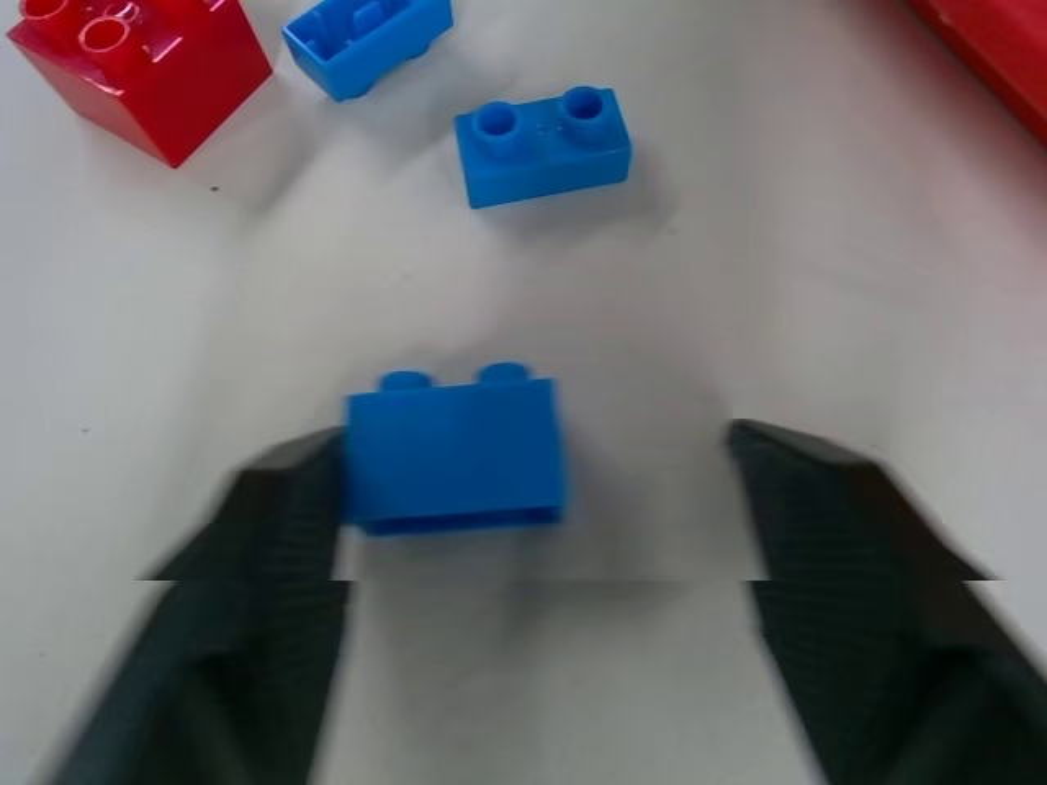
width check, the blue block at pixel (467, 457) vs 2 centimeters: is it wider yes
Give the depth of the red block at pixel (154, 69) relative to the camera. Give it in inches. Somewhere near 5 inches.
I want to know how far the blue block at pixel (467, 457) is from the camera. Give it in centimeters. 9 centimeters from the camera.
